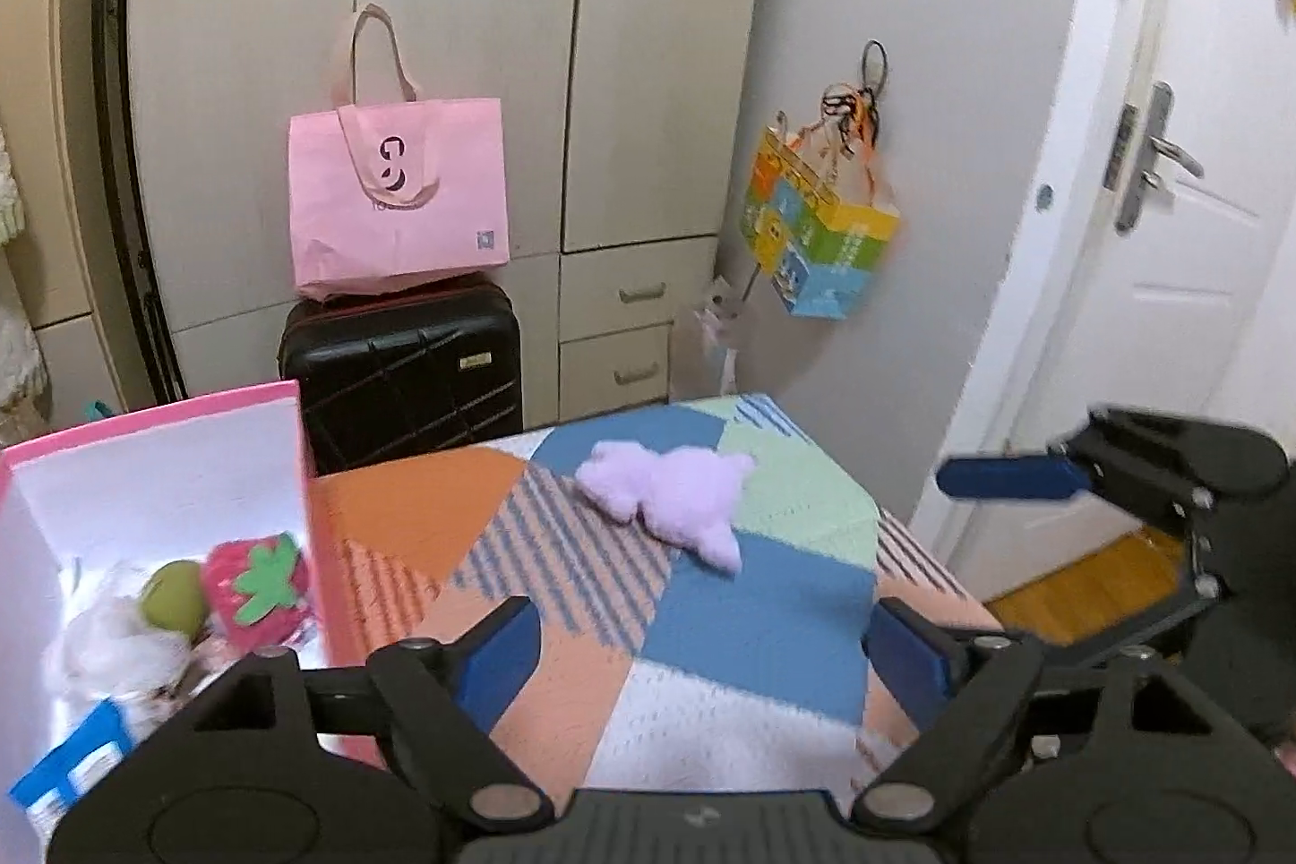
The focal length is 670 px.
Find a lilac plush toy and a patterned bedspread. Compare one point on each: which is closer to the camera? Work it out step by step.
Lilac plush toy: pixel (682, 495), depth ~ 40.1 cm
Patterned bedspread: pixel (677, 673), depth ~ 33.9 cm
Comparison: 33.9 < 40.1
Closer to the camera: patterned bedspread
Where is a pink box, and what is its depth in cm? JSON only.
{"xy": [164, 483], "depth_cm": 29.4}
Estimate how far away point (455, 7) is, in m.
0.785
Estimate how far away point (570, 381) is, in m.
1.339
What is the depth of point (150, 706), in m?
0.208
